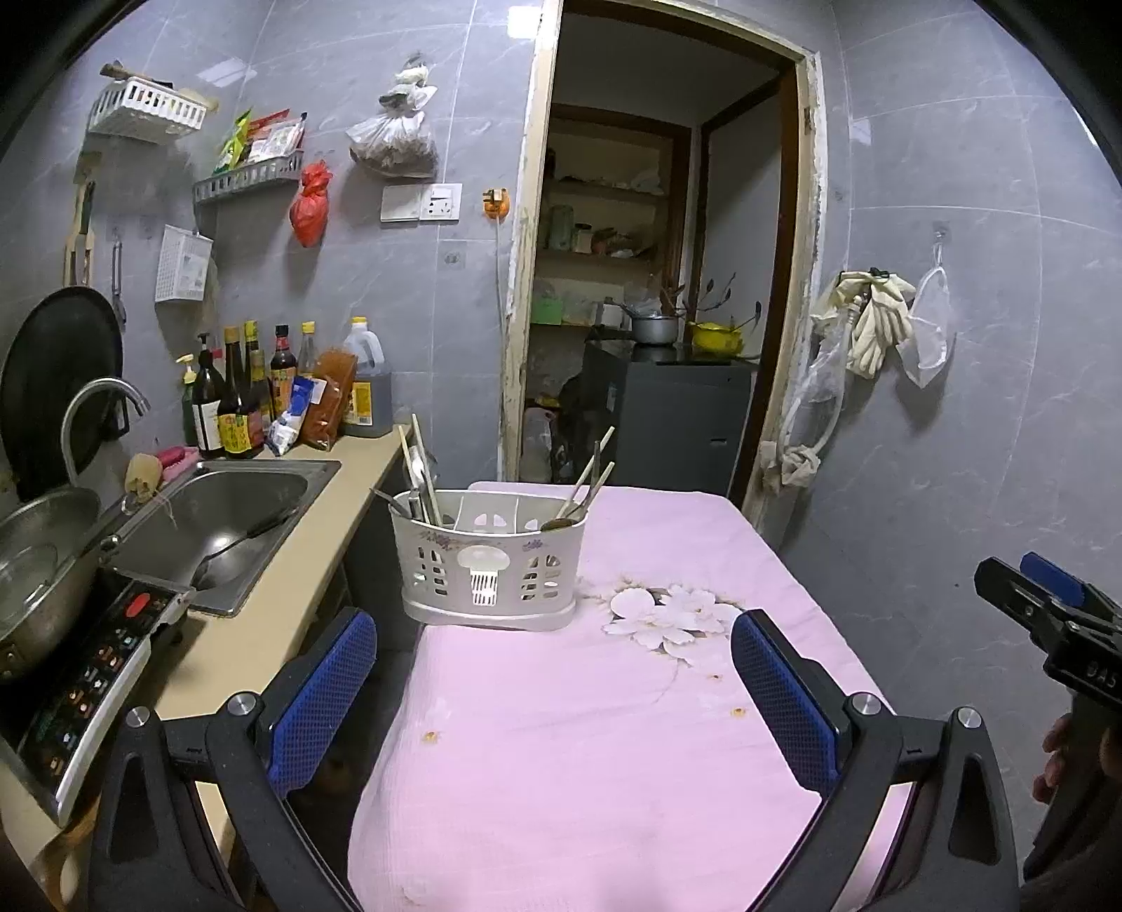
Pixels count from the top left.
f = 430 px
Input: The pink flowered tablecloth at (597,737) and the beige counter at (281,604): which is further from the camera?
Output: the beige counter
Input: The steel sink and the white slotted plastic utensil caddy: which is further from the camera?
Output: the steel sink
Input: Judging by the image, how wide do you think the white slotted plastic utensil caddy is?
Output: approx. 174 millimeters
